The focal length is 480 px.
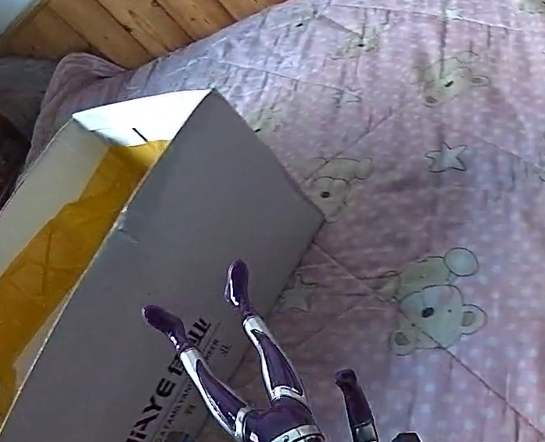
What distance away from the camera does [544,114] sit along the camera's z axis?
0.870 feet

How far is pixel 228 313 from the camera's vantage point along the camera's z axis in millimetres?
272

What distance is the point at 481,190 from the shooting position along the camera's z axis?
0.854ft

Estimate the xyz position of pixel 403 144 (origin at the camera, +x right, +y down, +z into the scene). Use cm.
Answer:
(8.7, -5.4, 31.7)

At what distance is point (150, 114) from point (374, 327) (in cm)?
19.8

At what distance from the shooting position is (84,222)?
0.425m

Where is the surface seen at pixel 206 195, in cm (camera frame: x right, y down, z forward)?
(-3.5, -1.4, 25.2)

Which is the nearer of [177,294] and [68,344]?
[68,344]

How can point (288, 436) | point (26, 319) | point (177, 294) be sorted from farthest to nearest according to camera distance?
point (26, 319)
point (177, 294)
point (288, 436)

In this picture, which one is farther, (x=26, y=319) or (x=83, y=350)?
(x=26, y=319)

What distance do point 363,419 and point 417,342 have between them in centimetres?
12.6

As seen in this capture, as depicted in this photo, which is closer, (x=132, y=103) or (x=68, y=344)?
(x=68, y=344)

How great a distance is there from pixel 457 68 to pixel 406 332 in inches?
8.48

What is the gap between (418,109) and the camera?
330mm

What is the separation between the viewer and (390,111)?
34.8cm

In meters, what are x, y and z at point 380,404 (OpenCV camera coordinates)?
(0.053, 0.088, 0.218)

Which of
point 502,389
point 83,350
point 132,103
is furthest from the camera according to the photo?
point 132,103

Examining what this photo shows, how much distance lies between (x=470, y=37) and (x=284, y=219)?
0.734ft

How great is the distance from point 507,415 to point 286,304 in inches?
5.94

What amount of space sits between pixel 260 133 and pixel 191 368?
315 millimetres

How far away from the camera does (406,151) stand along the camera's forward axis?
1.024 ft

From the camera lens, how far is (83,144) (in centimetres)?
41.3

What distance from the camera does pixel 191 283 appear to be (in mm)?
251
